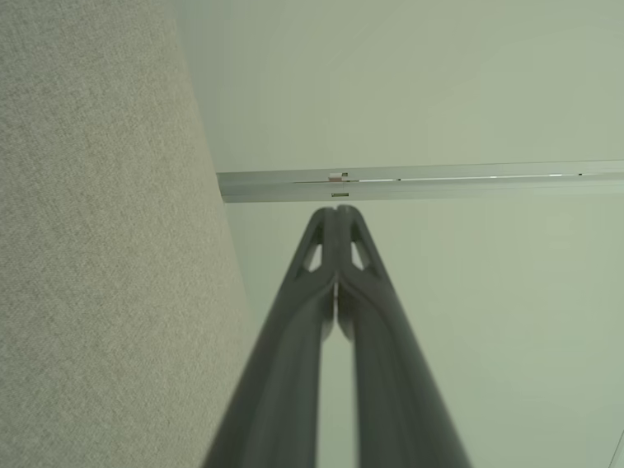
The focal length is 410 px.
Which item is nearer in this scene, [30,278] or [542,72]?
[30,278]

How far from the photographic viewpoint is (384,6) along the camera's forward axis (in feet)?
1.902

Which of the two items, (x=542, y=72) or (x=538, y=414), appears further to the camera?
(x=538, y=414)

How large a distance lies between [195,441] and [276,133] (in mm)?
518

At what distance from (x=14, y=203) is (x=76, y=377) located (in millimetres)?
99

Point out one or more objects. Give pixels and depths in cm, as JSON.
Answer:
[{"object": "pale wall panel", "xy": [495, 38], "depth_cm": 58.8}]

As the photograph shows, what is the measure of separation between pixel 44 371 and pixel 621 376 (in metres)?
1.305

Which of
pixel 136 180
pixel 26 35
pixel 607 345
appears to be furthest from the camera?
pixel 607 345

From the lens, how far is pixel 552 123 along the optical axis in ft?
2.174

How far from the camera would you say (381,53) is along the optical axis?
624mm

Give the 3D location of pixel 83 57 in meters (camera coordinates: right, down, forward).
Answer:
(-0.126, -0.097, 0.213)

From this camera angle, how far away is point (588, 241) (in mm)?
814

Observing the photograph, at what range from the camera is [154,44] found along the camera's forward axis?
292 mm

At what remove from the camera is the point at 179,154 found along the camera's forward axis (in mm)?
337

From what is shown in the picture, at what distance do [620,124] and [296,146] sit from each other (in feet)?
1.860

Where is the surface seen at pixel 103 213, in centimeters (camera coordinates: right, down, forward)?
(-12.1, -1.2, 23.4)

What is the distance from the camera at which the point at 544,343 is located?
99.3 centimetres

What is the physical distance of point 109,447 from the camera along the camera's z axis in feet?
0.806
